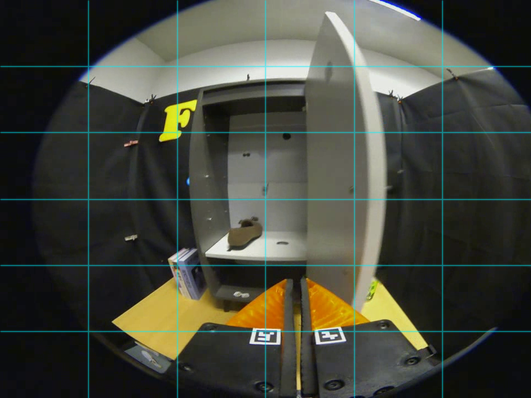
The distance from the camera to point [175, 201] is 98 cm.
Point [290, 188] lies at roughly 75 cm from the camera.
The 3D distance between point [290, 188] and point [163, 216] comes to 75 cm.
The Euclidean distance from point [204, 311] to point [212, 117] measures 85 cm.
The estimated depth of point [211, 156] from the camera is 62 cm.
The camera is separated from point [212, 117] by 59 cm.
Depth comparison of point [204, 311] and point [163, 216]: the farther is point [163, 216].
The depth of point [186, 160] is 98 cm.
